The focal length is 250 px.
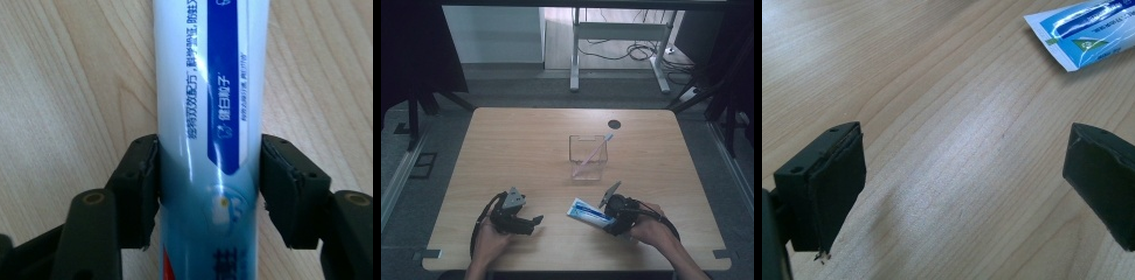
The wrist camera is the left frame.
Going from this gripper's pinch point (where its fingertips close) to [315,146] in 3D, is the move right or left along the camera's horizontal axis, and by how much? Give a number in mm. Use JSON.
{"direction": "right", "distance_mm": 50}

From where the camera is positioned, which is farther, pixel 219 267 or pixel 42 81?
pixel 42 81

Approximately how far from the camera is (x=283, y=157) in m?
0.076

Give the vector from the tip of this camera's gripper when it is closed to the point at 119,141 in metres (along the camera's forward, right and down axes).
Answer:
(0.005, -0.040, -0.006)

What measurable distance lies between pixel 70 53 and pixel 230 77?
0.253ft

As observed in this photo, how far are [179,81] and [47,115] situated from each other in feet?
0.245

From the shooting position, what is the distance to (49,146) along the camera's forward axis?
11.8 cm

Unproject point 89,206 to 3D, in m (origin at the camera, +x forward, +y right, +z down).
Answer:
(0.062, -0.024, 0.016)

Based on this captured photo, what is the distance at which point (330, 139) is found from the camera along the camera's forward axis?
11.6cm

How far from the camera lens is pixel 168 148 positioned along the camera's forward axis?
7.8cm

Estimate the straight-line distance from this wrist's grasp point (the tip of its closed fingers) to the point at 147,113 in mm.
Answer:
33

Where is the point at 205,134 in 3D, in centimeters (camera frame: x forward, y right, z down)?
(8.3, 0.6, -0.2)

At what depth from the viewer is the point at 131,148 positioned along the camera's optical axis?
8.3 cm

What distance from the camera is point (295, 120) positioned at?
0.116 m

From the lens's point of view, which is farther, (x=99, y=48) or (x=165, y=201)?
(x=99, y=48)

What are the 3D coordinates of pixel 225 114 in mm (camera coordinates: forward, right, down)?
(85, 13, -8)

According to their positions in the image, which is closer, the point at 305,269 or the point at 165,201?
the point at 165,201

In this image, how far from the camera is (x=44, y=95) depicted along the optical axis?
0.384ft

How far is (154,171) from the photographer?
0.078 metres

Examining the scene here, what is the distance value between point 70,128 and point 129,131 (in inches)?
1.09

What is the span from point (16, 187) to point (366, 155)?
0.164 meters

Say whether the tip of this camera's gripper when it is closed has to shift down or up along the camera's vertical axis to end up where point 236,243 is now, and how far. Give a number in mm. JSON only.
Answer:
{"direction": "down", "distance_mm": 24}

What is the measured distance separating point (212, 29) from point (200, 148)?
1.71 inches

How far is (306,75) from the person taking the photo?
11.5 cm
